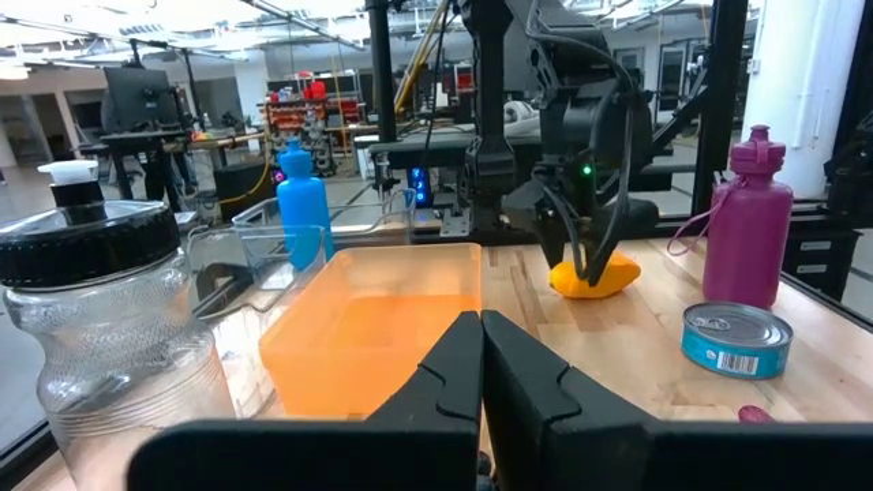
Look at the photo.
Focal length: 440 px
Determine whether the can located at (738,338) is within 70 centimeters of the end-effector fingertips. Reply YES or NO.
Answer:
YES
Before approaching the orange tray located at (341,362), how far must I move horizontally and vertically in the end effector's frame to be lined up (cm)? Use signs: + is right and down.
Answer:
[-8.8, 14.5]
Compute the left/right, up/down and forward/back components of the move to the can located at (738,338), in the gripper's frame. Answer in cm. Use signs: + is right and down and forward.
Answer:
[24.8, 14.7, 23.6]
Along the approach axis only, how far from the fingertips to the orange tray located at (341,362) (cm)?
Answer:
19.8
